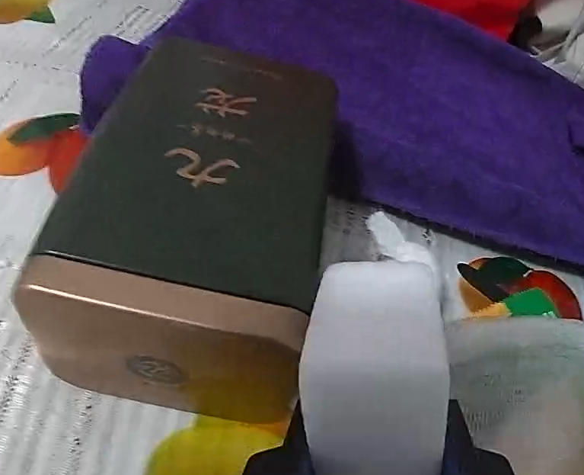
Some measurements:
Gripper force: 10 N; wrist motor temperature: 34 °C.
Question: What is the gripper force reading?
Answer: 10 N

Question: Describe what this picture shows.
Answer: A dark box with a copper-coloured base and gold-toned characters sits beside a white block on a fruit-patterned table covering, with a cloth lying behind them.

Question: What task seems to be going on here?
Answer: The gripper seems to be holding or reaching for a white block beside a box on a table.

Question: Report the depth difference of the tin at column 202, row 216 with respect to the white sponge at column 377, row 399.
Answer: about 35 mm

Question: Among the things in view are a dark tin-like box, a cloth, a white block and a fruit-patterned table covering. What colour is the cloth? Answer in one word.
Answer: Purple

